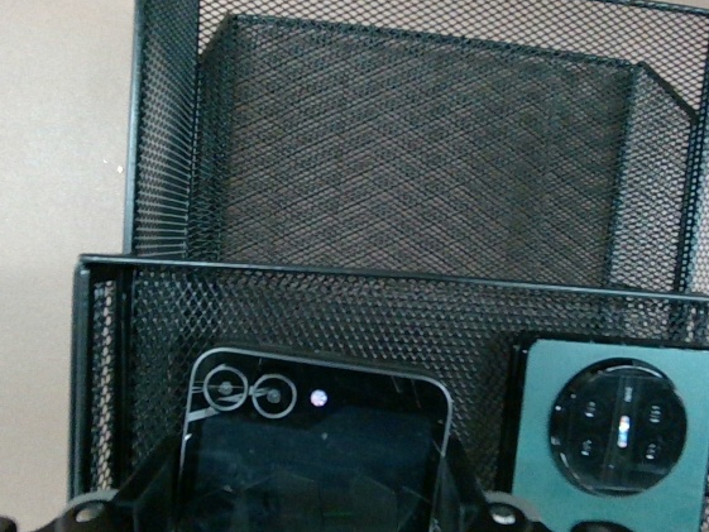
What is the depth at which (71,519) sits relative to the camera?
104 millimetres

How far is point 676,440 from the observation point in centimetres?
16.1

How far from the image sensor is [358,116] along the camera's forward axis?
0.948 feet

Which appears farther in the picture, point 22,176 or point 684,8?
point 22,176

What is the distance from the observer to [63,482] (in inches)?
11.06

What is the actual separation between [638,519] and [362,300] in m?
0.12

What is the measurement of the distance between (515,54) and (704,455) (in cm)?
23.2

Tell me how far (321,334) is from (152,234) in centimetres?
7.1

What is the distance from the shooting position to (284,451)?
0.14 meters

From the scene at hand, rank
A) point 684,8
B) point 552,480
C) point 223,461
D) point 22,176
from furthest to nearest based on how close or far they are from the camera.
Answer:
point 22,176 → point 684,8 → point 552,480 → point 223,461

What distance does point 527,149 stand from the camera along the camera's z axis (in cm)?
29.9

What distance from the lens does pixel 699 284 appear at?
0.23 m

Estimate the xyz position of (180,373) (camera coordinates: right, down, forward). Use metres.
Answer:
(-0.058, 0.036, 0.162)

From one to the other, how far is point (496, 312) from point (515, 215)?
0.15 m

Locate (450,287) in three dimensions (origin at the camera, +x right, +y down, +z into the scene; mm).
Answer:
(32, 7, 166)

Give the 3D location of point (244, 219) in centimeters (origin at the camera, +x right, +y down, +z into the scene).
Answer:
(-6.4, -2.7, 28.5)

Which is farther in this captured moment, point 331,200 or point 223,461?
point 331,200

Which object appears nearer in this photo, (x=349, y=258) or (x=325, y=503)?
(x=325, y=503)

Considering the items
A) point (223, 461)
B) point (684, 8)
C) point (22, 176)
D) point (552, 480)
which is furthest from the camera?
point (22, 176)

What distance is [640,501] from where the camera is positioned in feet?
0.53

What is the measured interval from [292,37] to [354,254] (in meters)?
0.13

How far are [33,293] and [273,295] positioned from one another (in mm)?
196

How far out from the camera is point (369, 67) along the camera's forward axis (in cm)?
28.8
